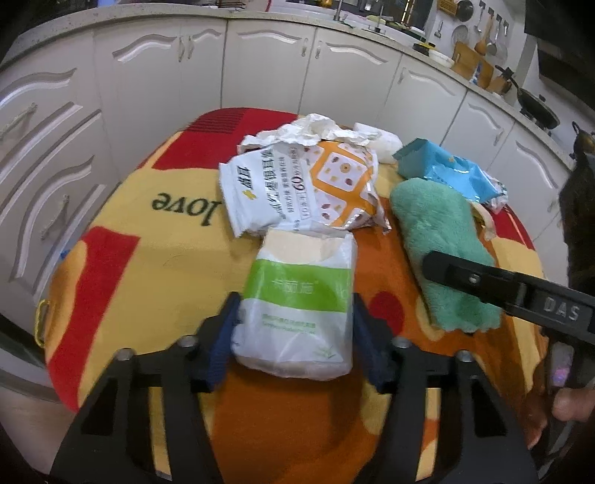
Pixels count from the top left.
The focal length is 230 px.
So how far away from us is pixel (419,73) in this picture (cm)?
83.7
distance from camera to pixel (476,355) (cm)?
11.5
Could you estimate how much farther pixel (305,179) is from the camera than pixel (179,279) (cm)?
5.0
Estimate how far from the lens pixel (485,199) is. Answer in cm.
17.2
